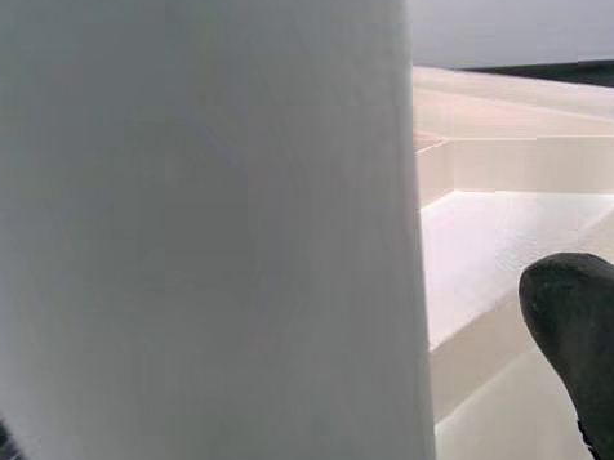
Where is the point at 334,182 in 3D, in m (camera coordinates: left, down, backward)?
(-0.003, -0.006, -0.062)

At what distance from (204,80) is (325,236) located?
0.02 metres

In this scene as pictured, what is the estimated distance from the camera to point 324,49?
61mm

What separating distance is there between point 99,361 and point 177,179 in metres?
0.02

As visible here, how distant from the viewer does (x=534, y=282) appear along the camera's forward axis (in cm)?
9.2

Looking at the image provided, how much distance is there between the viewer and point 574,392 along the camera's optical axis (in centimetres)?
7.6

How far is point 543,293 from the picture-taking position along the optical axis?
89 millimetres

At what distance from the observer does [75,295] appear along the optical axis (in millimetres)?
50

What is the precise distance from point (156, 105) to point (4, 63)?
0.040 feet

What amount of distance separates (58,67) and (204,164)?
0.01 meters

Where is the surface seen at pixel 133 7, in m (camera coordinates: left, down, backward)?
(0.015, -0.019, -0.046)

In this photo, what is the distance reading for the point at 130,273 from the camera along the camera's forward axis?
50mm

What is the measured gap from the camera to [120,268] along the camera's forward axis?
4.9cm

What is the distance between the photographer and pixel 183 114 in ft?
0.16

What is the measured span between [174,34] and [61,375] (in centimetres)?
3.5

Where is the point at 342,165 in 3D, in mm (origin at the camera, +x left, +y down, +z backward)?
(-4, -8, -65)

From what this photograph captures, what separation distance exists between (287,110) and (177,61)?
12 millimetres

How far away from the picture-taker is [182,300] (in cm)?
5.1
